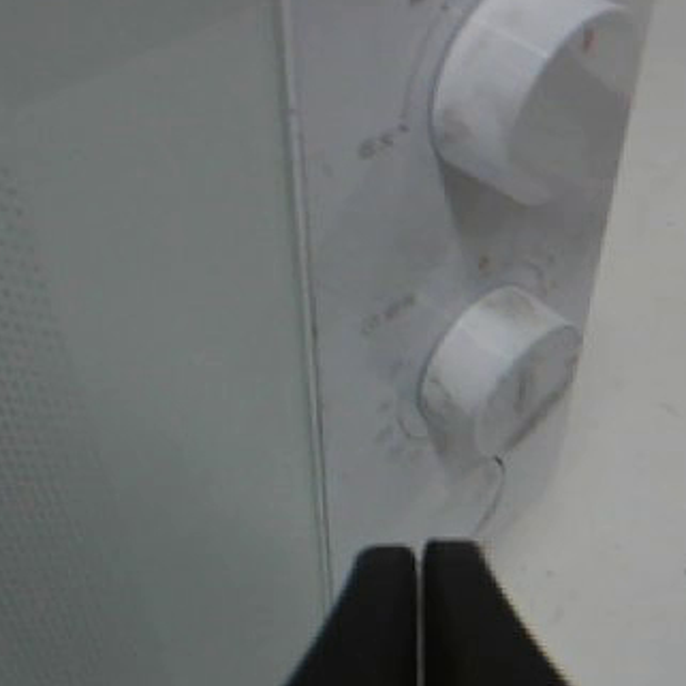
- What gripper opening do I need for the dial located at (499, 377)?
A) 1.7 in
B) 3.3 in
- A)
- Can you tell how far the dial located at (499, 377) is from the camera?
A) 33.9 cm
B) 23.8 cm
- B)
